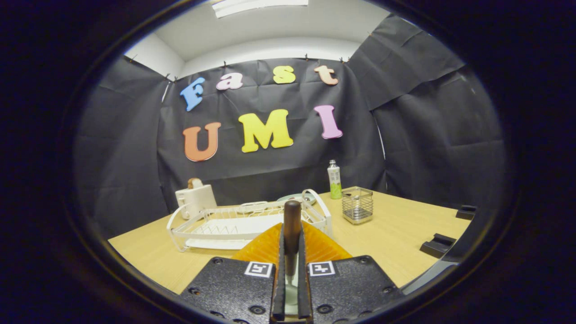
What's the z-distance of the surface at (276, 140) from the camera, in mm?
928
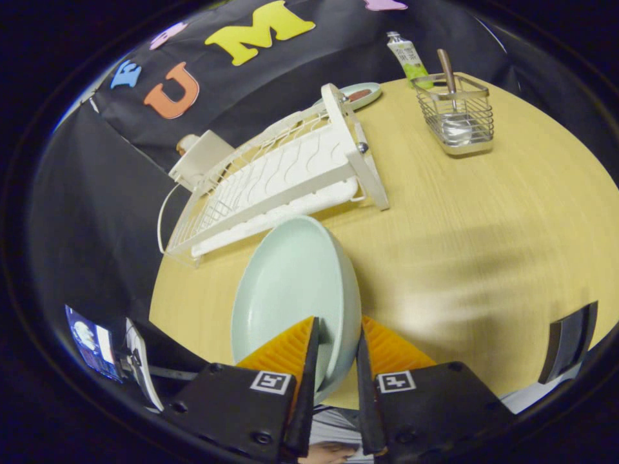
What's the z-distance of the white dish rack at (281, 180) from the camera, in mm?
355
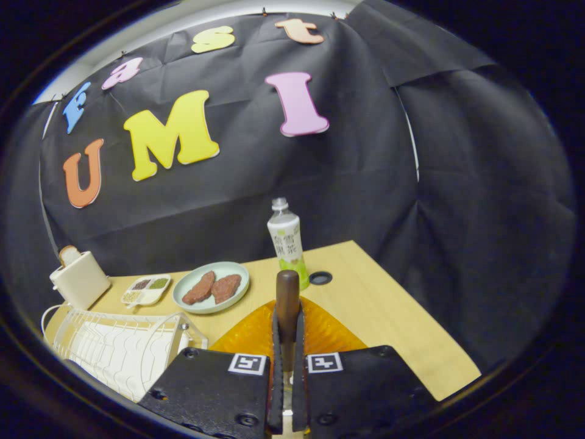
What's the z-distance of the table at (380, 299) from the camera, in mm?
304
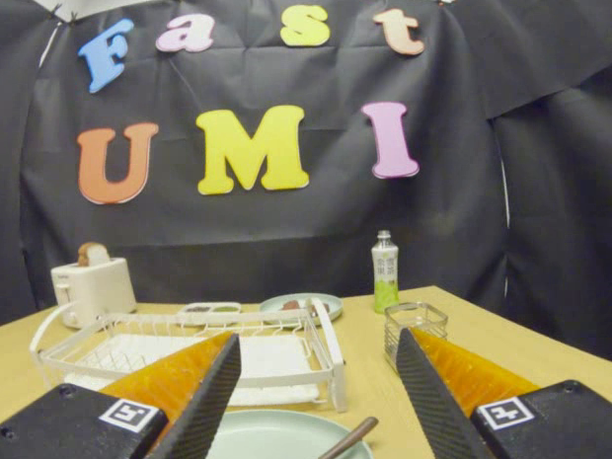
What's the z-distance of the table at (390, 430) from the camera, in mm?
252
